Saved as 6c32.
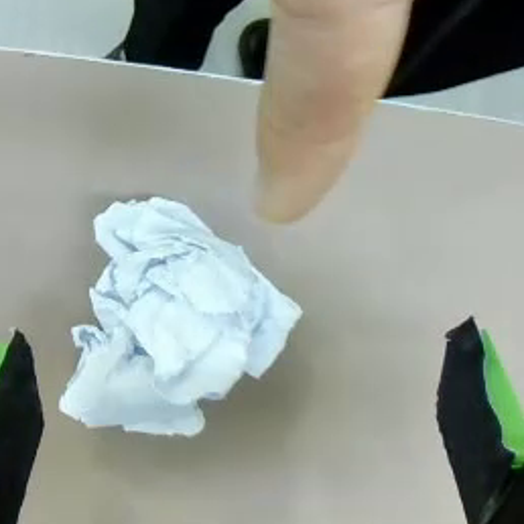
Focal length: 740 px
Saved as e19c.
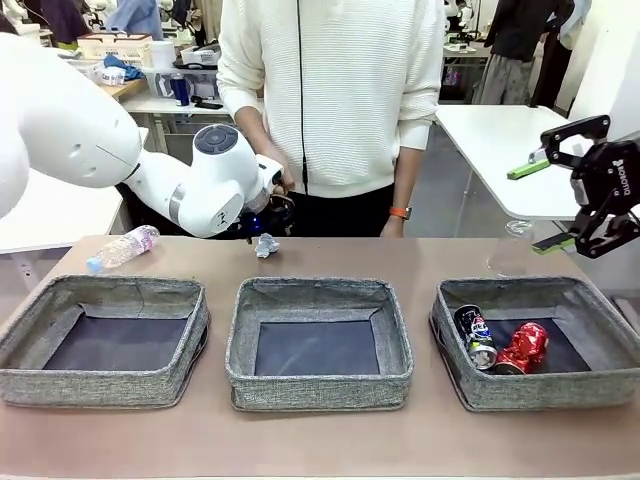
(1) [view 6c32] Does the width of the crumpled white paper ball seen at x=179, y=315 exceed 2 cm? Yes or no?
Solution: Yes.
